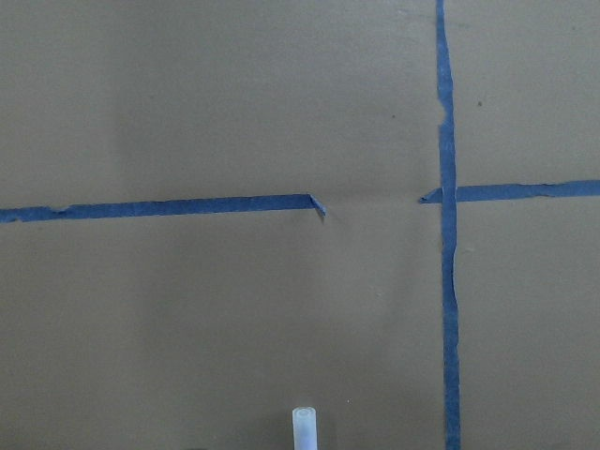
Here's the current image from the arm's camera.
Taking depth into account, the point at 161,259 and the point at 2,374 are 5.8 inches apart.
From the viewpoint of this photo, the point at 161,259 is 11.8 inches away.
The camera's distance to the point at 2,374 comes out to 12.3 inches.
